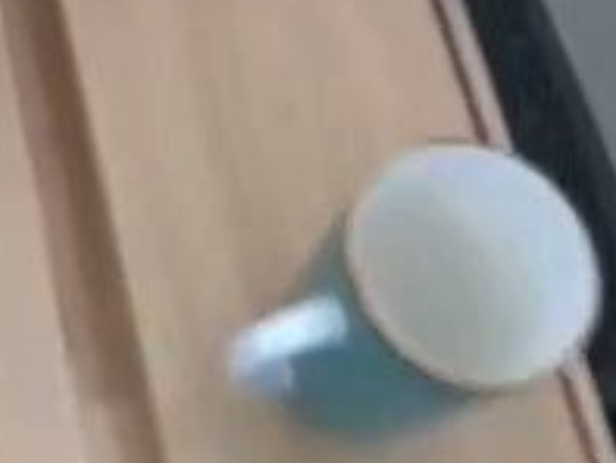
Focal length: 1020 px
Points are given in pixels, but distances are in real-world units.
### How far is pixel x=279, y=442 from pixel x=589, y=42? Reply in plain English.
Taking depth into account, pixel x=279, y=442 and pixel x=589, y=42 are 156.5 centimetres apart.

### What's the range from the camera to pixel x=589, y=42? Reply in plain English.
Pixel x=589, y=42 has a depth from the camera of 188.3 centimetres.

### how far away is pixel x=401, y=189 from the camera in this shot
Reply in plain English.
In this image, the depth of pixel x=401, y=189 is roughly 38.8 centimetres.

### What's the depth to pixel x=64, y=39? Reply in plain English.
The distance between the lens and pixel x=64, y=39 is 49.7 centimetres.

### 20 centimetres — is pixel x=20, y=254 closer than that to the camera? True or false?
false

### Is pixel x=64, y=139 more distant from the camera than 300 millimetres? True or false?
true

